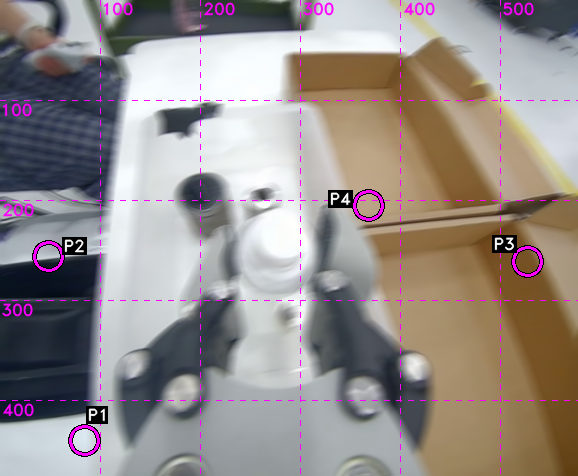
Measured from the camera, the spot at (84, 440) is 383mm away.
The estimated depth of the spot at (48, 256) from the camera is 493mm.
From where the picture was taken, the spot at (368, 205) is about 337mm away.
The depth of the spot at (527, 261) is 262mm.
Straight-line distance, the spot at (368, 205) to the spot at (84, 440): 607mm.
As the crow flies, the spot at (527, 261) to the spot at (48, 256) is 827mm.
